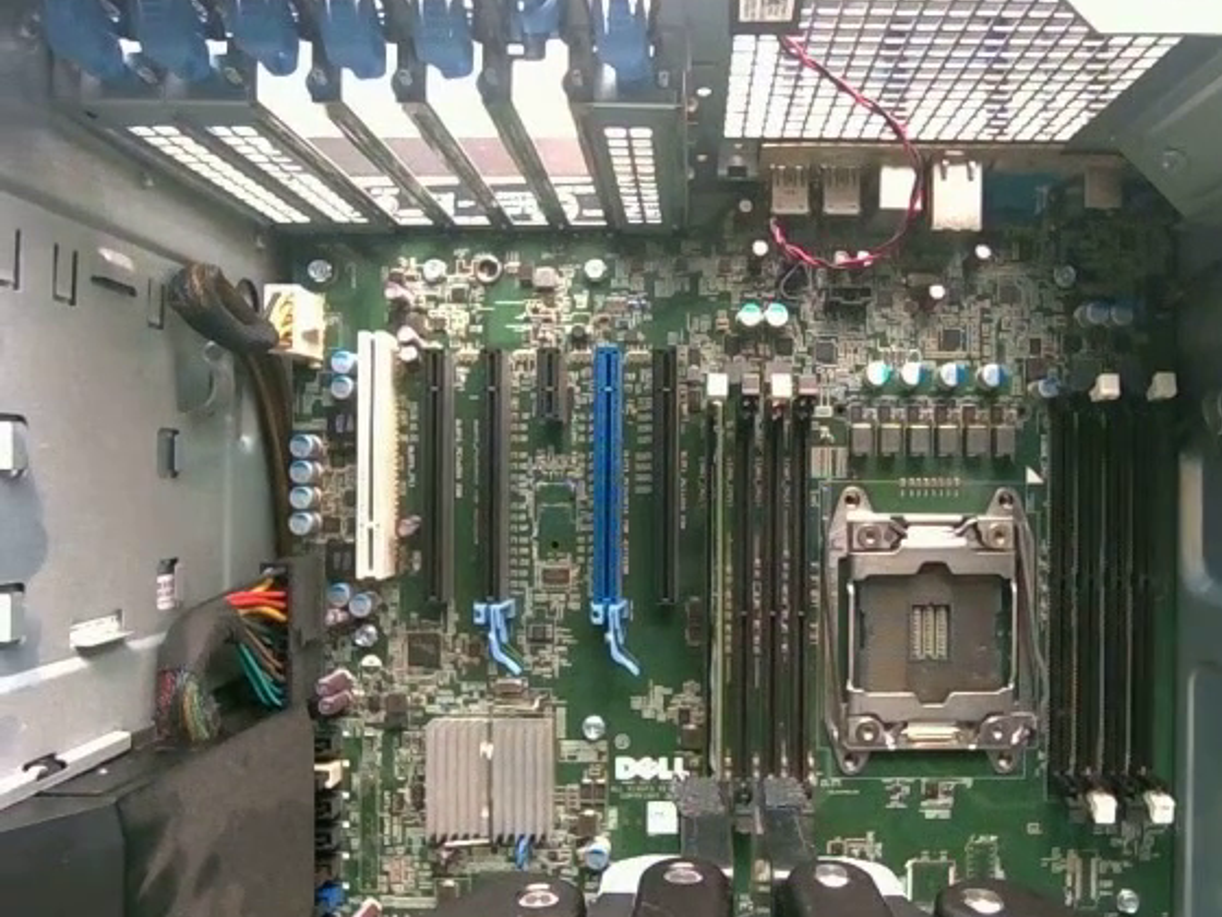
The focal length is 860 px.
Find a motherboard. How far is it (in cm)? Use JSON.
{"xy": [677, 511], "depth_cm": 30.8}
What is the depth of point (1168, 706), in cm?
31.1
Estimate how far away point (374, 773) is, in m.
0.31
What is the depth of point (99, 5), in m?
0.19
